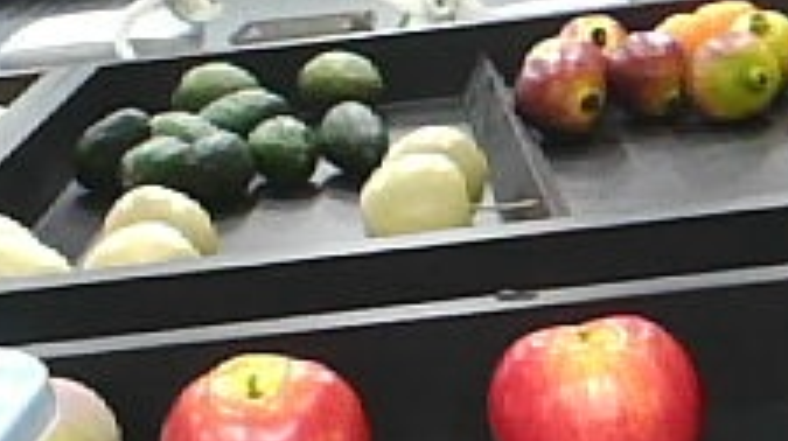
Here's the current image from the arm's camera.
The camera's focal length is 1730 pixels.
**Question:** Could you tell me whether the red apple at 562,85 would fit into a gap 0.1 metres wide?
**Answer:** Yes.

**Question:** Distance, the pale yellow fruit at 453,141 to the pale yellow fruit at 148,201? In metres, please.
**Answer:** Around 0.216 metres.

